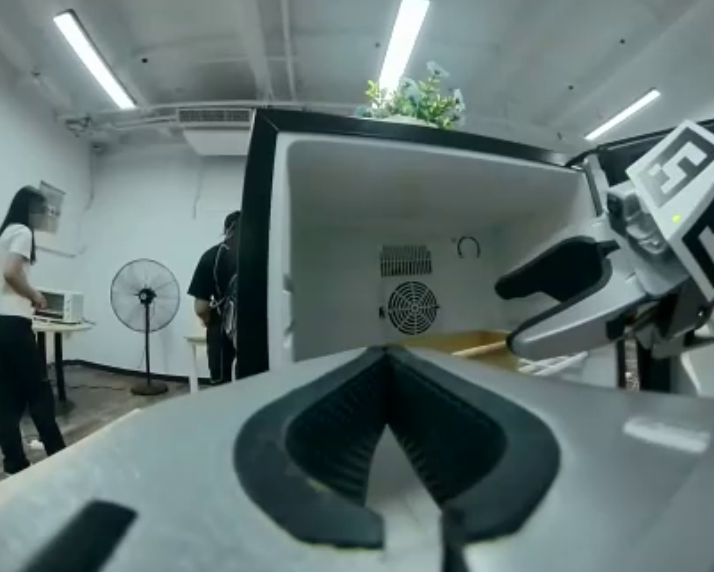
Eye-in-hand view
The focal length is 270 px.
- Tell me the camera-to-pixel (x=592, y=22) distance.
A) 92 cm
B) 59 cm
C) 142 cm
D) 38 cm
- C
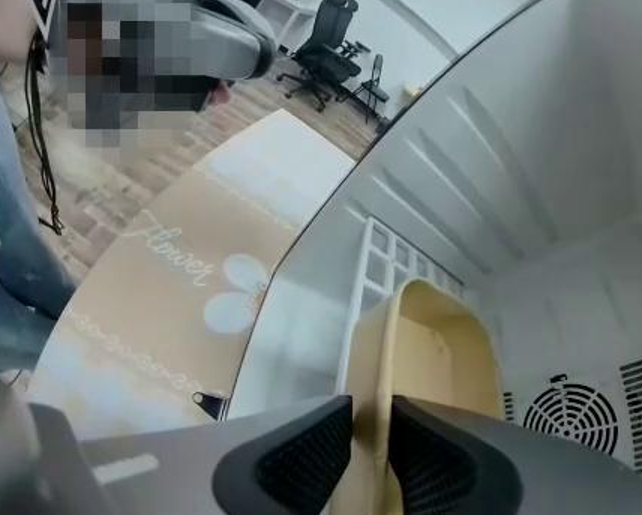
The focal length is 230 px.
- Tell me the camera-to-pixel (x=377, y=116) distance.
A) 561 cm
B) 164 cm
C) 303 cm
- C
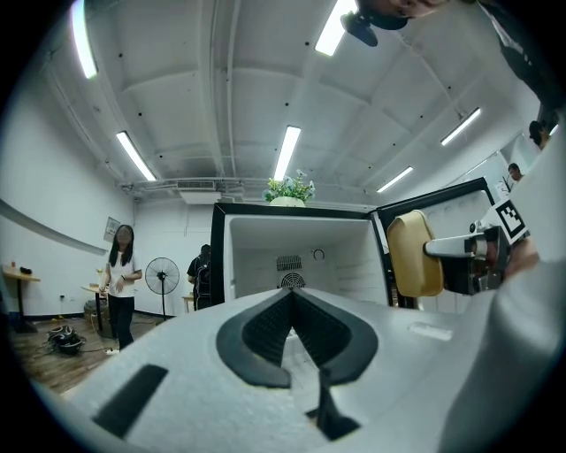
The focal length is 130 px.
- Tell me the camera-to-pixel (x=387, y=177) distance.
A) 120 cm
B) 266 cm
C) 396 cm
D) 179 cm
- C
